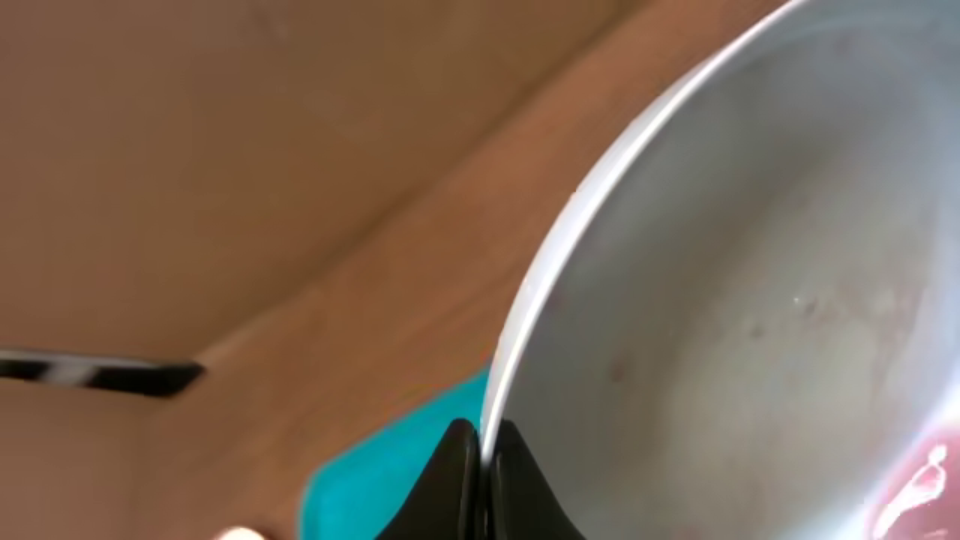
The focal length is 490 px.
Counting only the direction the gripper points, the light cyan plate @ [750, 285] is ahead of the jaw tips by 0.036 m.
In the left-right direction, the light cyan plate @ [750, 285] is displaced from the claw by 0.067 m to the right.
In the camera picture, the vertical way to aim at the light cyan plate @ [750, 285] is up.
